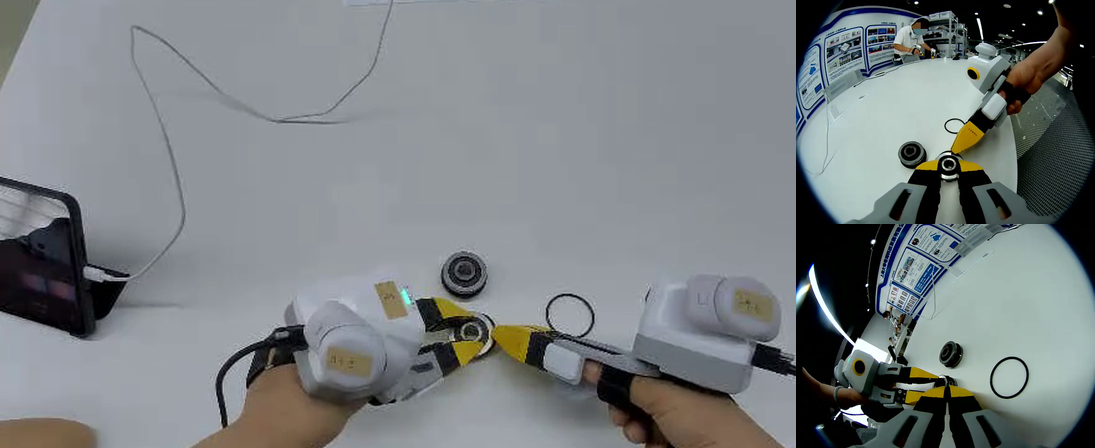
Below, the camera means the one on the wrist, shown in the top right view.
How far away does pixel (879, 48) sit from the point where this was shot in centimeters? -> 149.2 cm
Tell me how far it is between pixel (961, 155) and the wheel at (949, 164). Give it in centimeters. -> 3.6 cm
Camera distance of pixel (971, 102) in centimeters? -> 28.2 cm
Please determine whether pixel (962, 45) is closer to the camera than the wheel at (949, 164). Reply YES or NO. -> NO
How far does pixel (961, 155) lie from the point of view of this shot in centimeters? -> 14.9 cm
